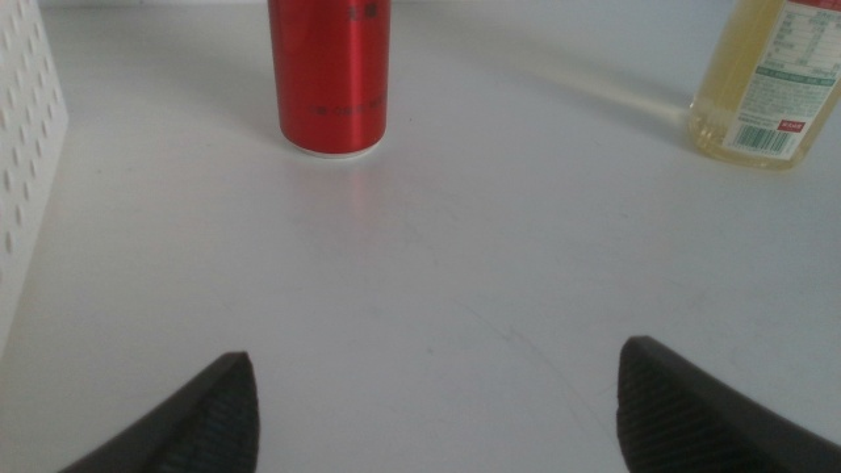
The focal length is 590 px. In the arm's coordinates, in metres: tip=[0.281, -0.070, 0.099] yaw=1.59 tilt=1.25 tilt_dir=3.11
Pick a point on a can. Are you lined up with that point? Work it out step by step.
Can: pixel (330, 72)
Spot straight below the gripper: below the image
Gap right in the image ≈ -0.042 m
Gap up in the image ≈ 0.203 m
Image right, in the arm's axes = (cos(yaw), sin(yaw)) = (cos(1.59), sin(1.59)) = (-0.019, 1.000)
Image up, in the arm's axes = (-sin(yaw), cos(yaw)) = (-1.000, -0.019)
Move = gap right × image right + gap up × image up = -0.042 × (-0.019, 1.000) + 0.203 × (-1.000, -0.019) = (-0.202, -0.046) m
Target = tip + move = (0.281, -0.070) + (-0.202, -0.046) = (0.079, -0.116) m
Length of the move = √((-0.202)² + (-0.046)²) = 0.207 m
Lined up (within 0.02 m)? 0.207 ≥ 0.02, so no
